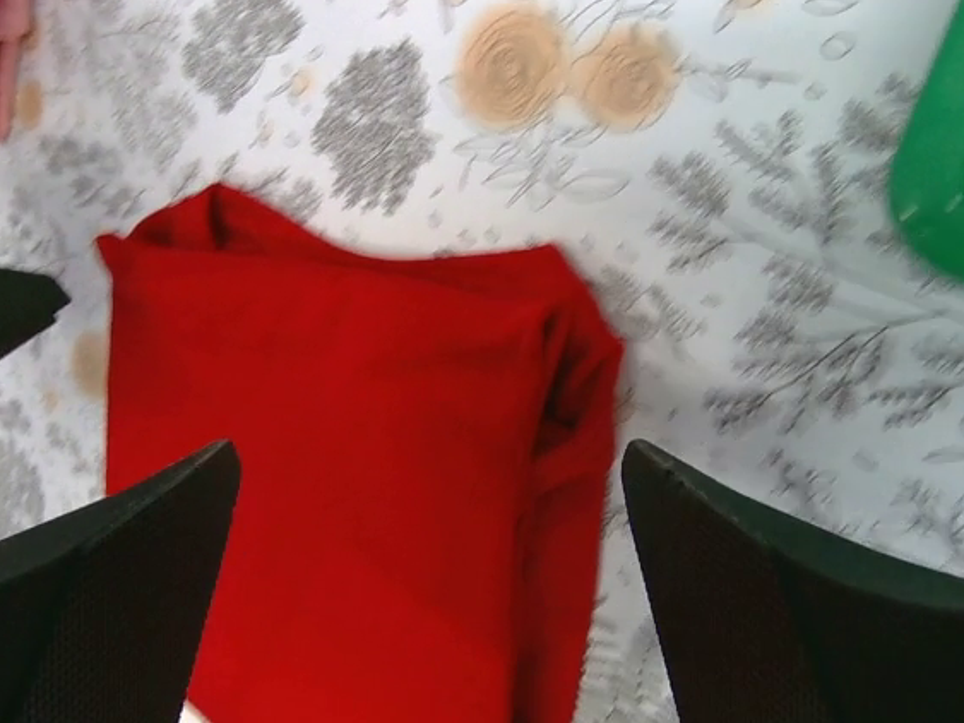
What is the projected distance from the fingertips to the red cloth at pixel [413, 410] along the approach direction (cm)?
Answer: About 5.3cm
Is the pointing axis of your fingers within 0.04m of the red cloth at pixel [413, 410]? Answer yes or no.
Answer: No
